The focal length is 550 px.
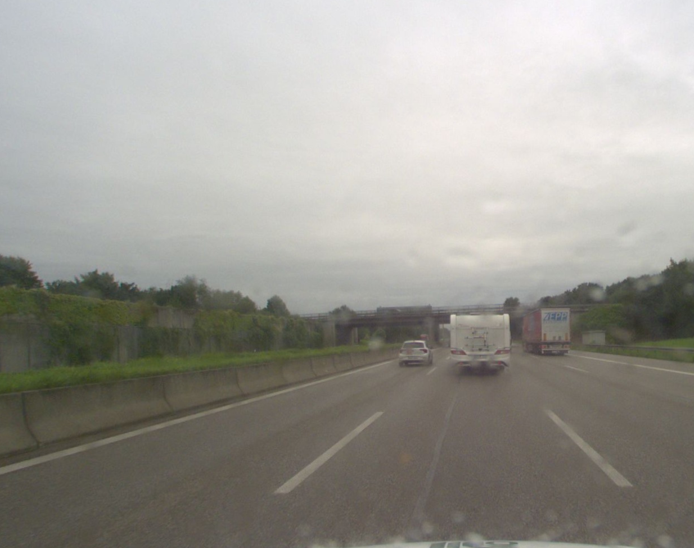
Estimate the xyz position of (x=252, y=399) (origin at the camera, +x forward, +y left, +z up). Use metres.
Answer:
(14.75, 2.29, -3.25)

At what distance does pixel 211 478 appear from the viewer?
6.31 meters

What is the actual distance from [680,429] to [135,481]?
752 cm

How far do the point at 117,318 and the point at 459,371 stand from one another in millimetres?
43377

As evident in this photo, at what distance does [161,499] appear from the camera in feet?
18.5

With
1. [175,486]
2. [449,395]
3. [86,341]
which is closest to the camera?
[175,486]

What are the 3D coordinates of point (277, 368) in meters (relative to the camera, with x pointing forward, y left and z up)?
(18.68, 2.10, -3.12)

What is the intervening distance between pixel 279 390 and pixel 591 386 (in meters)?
9.57

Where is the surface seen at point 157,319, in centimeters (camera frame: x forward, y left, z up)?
(6230, 1873, -501)

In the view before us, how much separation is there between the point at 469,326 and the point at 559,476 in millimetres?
15526

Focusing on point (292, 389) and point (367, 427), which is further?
point (292, 389)

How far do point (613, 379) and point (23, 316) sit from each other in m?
42.9

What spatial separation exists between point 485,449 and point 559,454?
3.36 feet

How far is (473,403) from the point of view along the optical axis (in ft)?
40.1

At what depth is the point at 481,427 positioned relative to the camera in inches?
347

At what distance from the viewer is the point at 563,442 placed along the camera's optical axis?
7087 mm

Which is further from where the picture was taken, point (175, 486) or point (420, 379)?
point (420, 379)

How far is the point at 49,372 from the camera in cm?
1181

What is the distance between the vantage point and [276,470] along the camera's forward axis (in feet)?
21.3

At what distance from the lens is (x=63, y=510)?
5439 mm

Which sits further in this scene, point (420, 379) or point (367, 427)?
point (420, 379)

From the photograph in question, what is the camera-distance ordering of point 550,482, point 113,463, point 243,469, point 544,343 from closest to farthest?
point 550,482, point 243,469, point 113,463, point 544,343

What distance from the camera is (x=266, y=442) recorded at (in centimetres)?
845
